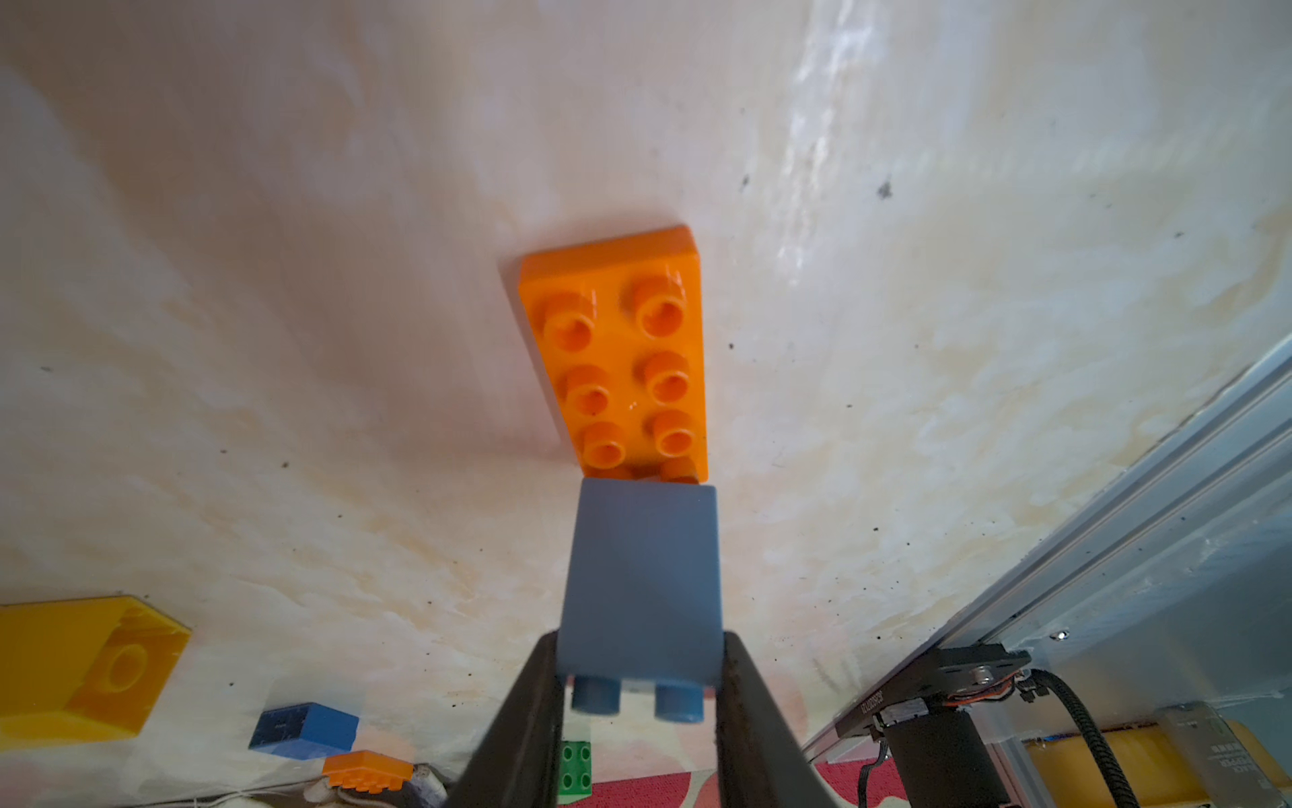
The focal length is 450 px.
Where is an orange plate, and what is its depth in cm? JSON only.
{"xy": [607, 295], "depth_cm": 8.0}
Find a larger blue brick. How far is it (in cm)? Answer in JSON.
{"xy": [311, 730], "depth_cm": 24.2}
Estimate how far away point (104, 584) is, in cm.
14.6
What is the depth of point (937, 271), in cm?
9.4
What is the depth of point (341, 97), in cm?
6.5
